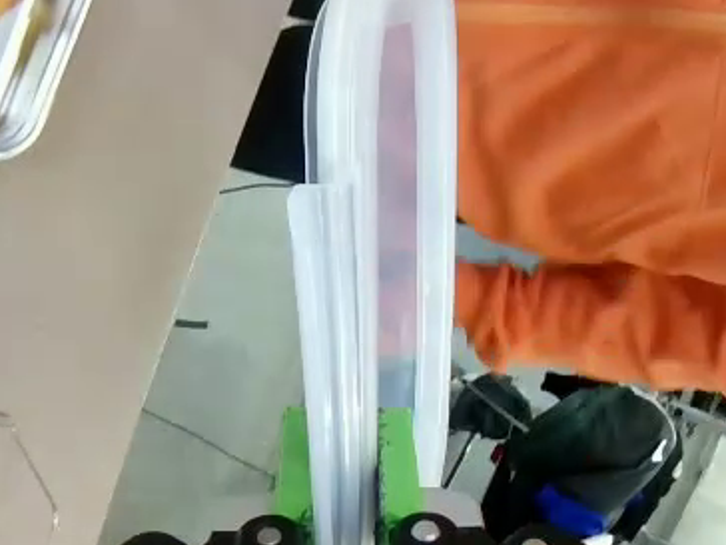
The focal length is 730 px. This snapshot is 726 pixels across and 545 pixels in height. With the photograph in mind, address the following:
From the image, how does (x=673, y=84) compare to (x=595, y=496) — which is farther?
(x=595, y=496)

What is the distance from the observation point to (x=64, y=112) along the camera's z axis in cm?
37.0

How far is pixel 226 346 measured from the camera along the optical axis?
57.17 inches

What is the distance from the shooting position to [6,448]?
39.4 centimetres

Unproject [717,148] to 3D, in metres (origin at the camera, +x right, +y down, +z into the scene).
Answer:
(0.198, -0.066, 0.369)

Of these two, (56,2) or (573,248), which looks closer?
(56,2)

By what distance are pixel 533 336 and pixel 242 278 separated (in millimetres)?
1028

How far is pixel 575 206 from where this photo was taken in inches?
16.63

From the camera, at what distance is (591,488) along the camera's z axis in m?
1.749

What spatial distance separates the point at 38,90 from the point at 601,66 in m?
0.314

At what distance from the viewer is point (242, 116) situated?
1.450 ft

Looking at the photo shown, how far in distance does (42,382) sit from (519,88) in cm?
33.6

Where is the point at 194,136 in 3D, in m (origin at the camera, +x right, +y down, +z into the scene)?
(-0.101, -0.082, 0.425)

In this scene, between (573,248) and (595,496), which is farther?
(595,496)

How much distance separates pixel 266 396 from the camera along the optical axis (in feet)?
5.119

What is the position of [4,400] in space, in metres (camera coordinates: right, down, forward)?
(-0.208, 0.077, 0.387)

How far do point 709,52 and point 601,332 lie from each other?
18.4 cm

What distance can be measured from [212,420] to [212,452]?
0.260 ft

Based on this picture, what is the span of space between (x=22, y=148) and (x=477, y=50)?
27.5cm

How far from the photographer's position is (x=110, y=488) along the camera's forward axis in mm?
447

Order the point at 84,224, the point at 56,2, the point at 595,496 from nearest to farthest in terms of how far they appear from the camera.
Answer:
the point at 56,2
the point at 84,224
the point at 595,496

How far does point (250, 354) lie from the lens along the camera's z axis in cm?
150.0

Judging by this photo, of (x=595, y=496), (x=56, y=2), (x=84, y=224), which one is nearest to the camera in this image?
(x=56, y=2)
